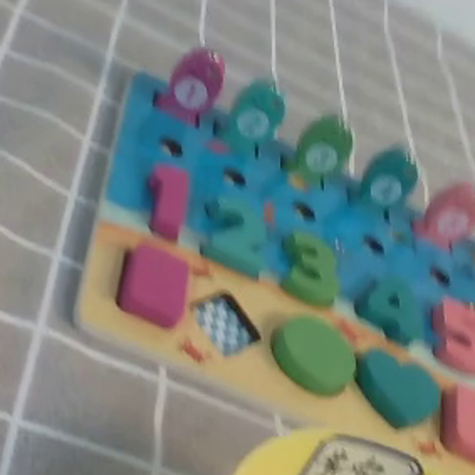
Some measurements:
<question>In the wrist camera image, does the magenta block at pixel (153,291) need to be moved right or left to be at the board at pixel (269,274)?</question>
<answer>right</answer>
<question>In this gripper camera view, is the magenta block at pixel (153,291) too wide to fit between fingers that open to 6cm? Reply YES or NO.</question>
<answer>NO</answer>
